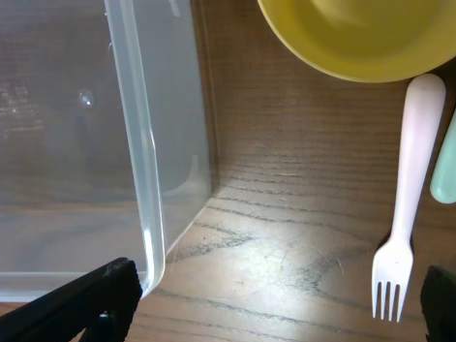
> Determine if the yellow bowl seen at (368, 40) is positioned left of the end effector.
no
> Determine if the container seen at (90, 169) is positioned left of the end effector.
yes
> Determine if the pale green utensil handle is positioned left of the end effector.
no
> Determine if the fork is positioned left of the end effector.
no
